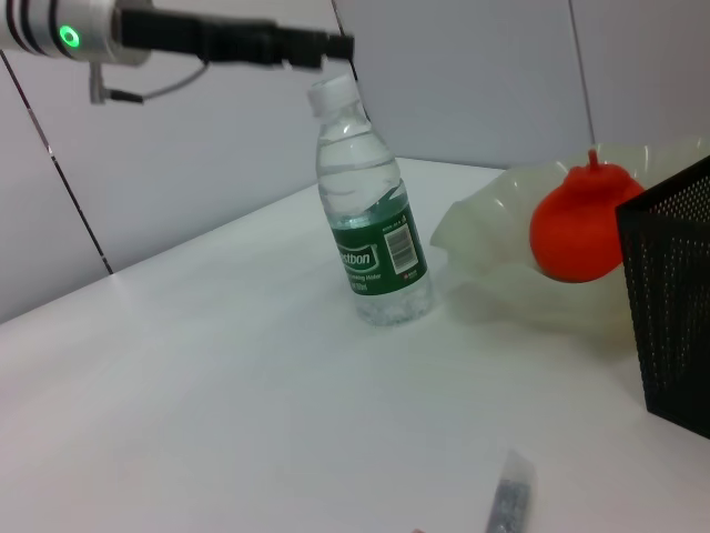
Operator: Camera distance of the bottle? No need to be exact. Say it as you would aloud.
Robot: forty-six centimetres
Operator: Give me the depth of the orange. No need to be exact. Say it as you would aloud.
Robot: forty-five centimetres
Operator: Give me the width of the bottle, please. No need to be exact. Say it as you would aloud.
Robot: six centimetres
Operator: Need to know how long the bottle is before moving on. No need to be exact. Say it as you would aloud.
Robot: eighteen centimetres
